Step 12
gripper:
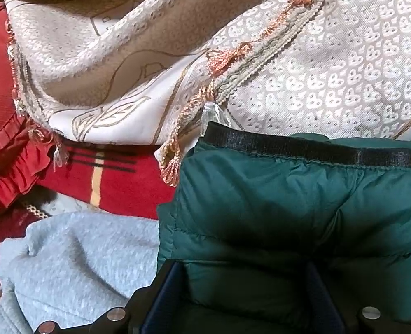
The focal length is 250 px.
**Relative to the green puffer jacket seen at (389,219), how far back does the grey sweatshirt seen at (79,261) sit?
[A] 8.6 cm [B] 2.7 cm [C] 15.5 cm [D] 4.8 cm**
A

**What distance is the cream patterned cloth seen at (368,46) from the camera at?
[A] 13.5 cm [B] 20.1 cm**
A

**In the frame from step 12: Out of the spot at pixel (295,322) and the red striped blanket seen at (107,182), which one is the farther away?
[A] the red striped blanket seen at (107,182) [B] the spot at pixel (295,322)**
A

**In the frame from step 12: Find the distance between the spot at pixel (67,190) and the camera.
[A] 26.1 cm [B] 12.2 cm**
A

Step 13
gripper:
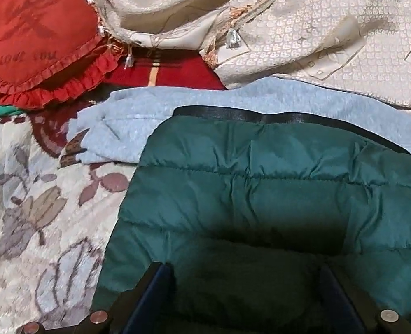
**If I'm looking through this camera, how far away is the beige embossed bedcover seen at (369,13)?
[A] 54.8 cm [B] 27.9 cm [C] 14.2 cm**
B

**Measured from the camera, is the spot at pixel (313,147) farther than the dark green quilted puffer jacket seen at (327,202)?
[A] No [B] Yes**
B

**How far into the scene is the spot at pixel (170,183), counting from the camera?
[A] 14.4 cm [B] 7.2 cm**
A

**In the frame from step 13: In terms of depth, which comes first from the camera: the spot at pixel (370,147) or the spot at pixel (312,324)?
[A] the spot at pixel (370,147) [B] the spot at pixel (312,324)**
B

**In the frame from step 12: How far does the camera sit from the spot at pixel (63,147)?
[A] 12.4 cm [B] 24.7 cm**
B

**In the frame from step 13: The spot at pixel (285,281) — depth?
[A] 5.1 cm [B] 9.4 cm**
B

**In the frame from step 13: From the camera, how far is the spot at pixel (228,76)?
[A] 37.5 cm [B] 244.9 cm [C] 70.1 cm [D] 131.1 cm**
A

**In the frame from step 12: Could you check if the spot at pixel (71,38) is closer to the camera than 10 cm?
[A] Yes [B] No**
B

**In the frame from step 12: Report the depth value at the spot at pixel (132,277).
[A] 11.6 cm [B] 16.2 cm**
B

